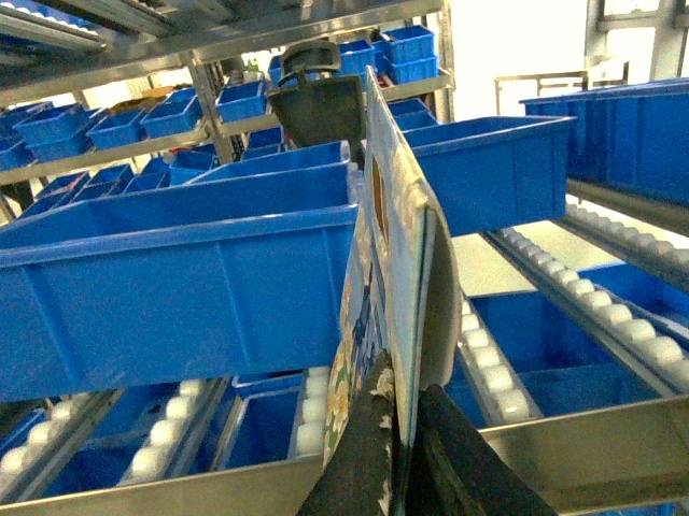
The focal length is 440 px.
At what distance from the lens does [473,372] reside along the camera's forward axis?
0.413 m

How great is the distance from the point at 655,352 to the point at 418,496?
0.414 m

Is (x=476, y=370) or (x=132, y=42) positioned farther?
(x=132, y=42)

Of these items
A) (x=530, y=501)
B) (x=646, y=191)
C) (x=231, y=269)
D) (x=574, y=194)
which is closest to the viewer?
(x=530, y=501)

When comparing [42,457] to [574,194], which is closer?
[42,457]

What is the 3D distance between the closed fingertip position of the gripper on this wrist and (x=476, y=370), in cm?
33.8

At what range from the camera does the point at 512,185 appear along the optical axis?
0.741 meters

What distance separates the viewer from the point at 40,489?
41.0 centimetres

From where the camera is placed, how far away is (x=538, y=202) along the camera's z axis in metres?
0.758

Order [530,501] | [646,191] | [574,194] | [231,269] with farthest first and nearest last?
[574,194], [646,191], [231,269], [530,501]

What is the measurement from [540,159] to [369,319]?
68.4 centimetres

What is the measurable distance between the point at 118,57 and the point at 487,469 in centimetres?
124.5

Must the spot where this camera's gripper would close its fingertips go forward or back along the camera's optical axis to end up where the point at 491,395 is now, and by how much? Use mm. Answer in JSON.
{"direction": "forward", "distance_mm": 276}

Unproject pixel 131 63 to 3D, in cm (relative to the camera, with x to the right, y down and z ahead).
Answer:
(-57.9, -53.6, 111.6)

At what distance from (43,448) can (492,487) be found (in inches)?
20.18

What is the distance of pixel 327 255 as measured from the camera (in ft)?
1.301

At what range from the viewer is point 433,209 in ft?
0.242

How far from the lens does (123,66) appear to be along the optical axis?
3.639ft

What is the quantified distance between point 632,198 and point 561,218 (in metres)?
0.121

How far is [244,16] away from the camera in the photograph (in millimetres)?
971

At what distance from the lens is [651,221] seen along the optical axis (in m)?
0.731

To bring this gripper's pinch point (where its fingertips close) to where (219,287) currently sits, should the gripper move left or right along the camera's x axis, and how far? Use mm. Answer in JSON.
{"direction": "left", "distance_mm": 139}

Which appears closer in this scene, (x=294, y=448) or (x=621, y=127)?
(x=294, y=448)

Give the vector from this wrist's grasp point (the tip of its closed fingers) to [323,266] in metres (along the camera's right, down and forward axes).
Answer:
(-0.037, -0.025, 0.301)

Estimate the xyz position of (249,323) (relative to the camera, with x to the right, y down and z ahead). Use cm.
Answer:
(-10.4, 5.4, 43.0)

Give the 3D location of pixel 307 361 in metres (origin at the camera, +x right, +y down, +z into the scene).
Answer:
(-0.048, 0.096, 0.446)

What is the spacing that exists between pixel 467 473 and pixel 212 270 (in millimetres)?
378
